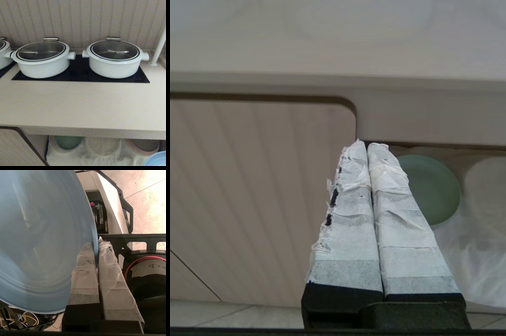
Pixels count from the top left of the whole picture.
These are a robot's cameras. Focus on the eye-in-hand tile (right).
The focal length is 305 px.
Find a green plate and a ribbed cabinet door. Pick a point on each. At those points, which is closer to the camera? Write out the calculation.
Green plate: pixel (435, 188), depth: about 73.1 cm
Ribbed cabinet door: pixel (205, 196), depth: about 48.3 cm
Comparison: 48.3 < 73.1
Closer to the camera: ribbed cabinet door
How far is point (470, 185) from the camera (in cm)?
73.7
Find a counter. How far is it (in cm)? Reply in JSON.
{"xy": [340, 42], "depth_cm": 34.7}
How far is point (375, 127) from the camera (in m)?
0.364
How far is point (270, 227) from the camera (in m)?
0.545
